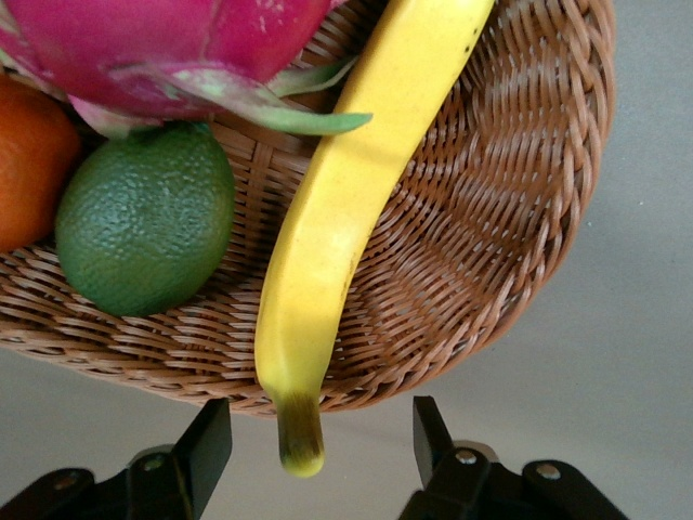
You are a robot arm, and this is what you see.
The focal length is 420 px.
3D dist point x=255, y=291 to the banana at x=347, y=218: 0.08 meters
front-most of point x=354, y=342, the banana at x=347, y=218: the banana at x=347, y=218
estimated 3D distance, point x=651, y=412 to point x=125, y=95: 0.35 meters
